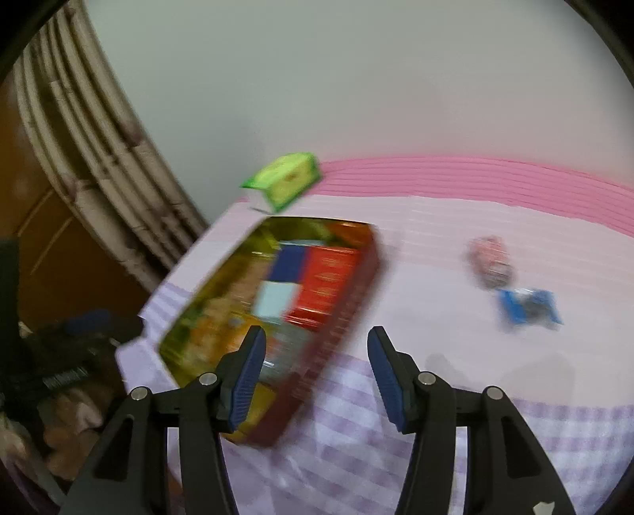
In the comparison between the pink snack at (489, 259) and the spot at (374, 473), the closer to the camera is the spot at (374, 473).
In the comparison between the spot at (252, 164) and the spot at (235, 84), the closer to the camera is the spot at (235, 84).
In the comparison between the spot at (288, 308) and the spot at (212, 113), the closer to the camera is the spot at (288, 308).
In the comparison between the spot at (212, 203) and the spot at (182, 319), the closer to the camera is the spot at (182, 319).
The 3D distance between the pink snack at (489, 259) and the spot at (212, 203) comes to 95.3 centimeters.
